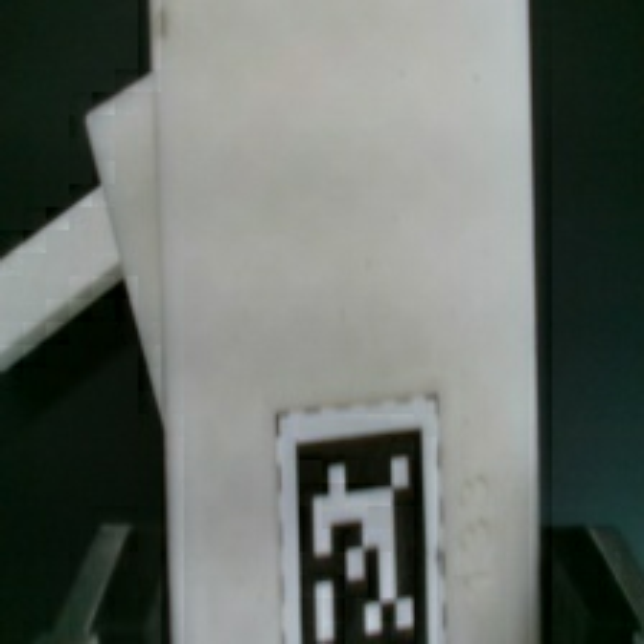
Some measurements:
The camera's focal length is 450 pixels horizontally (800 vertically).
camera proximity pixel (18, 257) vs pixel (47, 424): Pixel (18, 257).
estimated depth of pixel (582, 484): 25 cm.
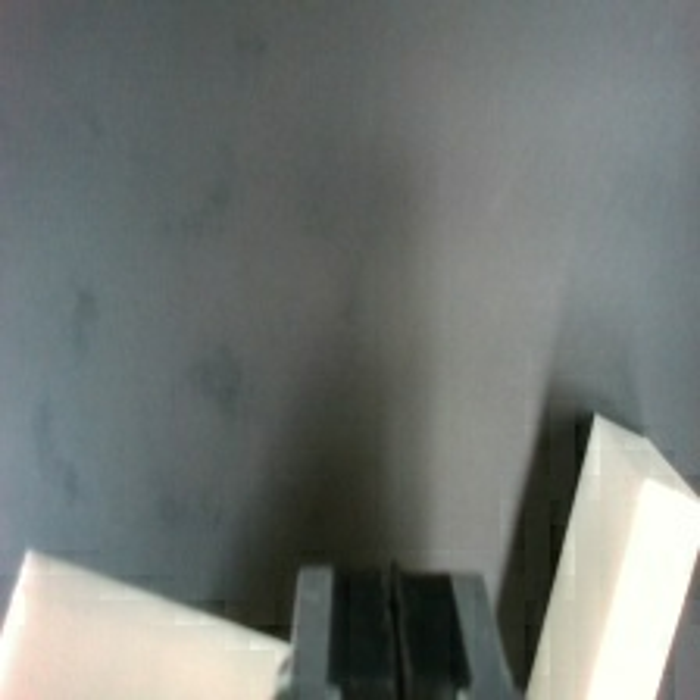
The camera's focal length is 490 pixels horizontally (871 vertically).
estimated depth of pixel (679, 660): 19 cm.
